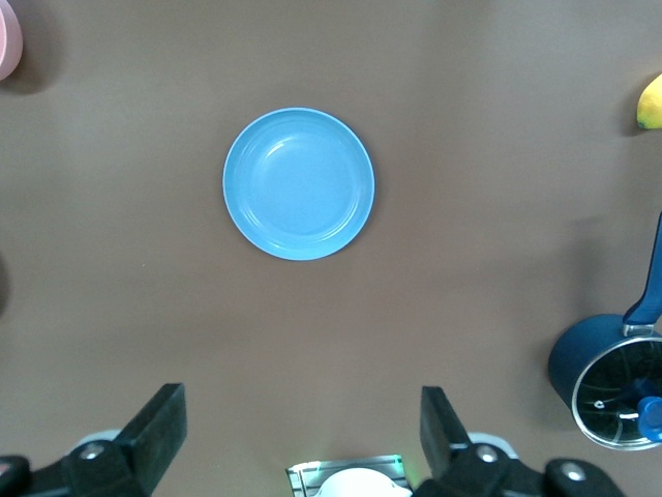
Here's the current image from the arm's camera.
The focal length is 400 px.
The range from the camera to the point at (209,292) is 0.598 m.
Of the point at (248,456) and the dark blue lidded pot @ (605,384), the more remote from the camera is the point at (248,456).
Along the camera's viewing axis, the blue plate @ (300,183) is 0.543 m out.
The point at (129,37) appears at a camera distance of 0.506 m.
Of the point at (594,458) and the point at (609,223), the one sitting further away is the point at (594,458).
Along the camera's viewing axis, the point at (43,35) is 0.510 m out.
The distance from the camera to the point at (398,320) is 0.596 m.
